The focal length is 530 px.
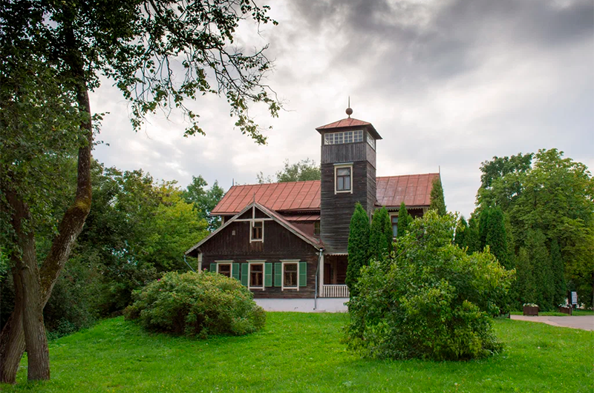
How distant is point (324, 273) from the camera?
2998 centimetres

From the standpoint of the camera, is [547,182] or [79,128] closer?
[79,128]

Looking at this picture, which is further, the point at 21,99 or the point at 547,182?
the point at 547,182

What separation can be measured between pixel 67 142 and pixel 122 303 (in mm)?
20620

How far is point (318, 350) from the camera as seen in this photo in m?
13.7

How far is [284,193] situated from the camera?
34250 millimetres

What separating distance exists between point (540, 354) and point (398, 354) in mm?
2877

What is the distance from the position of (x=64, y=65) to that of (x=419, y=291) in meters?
8.58

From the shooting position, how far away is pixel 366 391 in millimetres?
8391

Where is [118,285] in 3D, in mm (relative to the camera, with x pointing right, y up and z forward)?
(-9212, -4616, 27297)

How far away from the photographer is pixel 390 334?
1130 cm

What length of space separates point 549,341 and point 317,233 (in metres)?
19.3

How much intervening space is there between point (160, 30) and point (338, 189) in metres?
19.6

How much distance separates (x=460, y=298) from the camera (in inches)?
432

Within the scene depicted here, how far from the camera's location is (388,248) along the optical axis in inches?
984

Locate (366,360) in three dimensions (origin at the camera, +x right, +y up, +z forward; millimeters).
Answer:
(1475, -3494, 11242)

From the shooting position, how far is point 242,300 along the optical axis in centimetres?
1847

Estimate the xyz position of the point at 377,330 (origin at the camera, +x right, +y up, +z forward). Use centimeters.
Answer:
(176, -293, 1155)

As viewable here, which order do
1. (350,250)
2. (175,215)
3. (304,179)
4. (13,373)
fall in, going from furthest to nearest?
1. (304,179)
2. (175,215)
3. (350,250)
4. (13,373)

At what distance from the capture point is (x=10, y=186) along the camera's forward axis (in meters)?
9.02

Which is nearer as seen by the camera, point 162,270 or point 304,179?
point 162,270

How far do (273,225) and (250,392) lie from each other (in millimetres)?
19306

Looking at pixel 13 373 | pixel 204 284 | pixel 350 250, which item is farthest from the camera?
pixel 350 250
